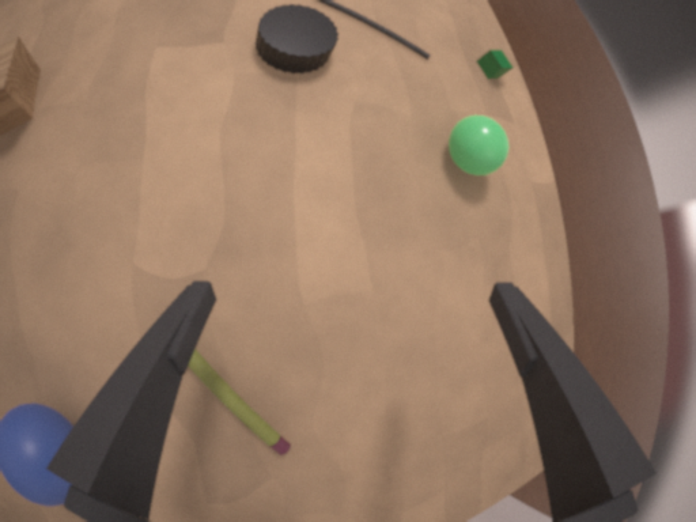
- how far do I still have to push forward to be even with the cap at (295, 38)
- Around 0.14 m to go.
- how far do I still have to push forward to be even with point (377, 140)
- Around 0.13 m to go.
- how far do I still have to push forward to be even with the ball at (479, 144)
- Around 0.12 m to go.
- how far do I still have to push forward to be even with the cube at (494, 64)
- Around 0.22 m to go.
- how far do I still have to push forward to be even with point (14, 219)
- Around 0.03 m to go.
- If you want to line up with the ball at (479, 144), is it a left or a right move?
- Pretty sure it's right.
